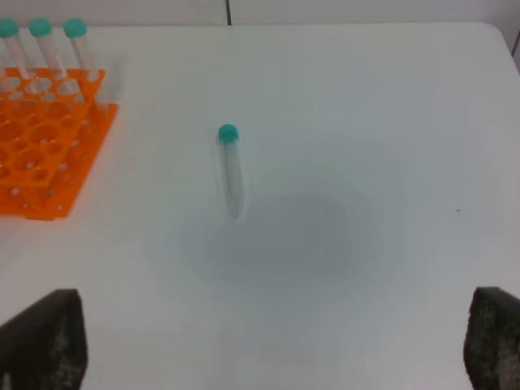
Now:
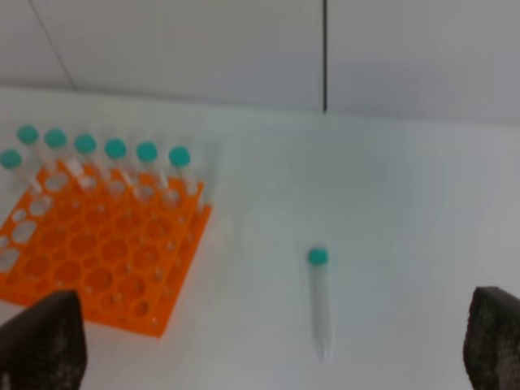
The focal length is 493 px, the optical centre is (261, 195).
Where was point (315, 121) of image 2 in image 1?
[219, 36]
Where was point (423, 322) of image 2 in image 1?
[333, 174]
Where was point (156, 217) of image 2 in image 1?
[54, 103]
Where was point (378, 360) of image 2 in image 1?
[292, 208]
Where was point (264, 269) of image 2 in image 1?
[174, 151]
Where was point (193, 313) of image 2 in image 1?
[101, 193]
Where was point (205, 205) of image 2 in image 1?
[111, 105]
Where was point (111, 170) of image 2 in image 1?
[5, 68]
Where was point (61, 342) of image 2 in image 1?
on the gripper
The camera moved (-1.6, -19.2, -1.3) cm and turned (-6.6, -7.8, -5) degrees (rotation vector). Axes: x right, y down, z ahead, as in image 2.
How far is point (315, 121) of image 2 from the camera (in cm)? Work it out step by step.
In image 1: (219, 36)
Lens distortion: small
With the camera's turn undone = (219, 36) rotated by (6.6, 7.8, 5) degrees = (303, -30)
Shift in y = -30 − 121 = -151 px
Pixels from centre = -30 − 195 = -225 px
Depth = (focal length × move down − pixels from centre × move ahead) / shift = (493 × (-19.2) − (-225) × (-1.3)) / (-151) = (-9465.6 − 292.5) / (-151) = -9758.1 / (-151) = 64.6 cm
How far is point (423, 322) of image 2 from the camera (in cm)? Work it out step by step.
In image 1: (333, 174)
Lens distortion: small
With the camera's turn undone = (333, 174) rotated by (6.6, 7.8, 5) degrees = (409, 125)
Shift in y = 125 − 322 = -197 px
Pixels from centre = 125 − 195 = -70 px
Depth = (focal length × move down − pixels from centre × move ahead) / shift = (493 × (-19.2) − (-70) × (-1.3)) / (-197) = (-9465.6 − 91) / (-197) = -9556.6 / (-197) = 48.5 cm
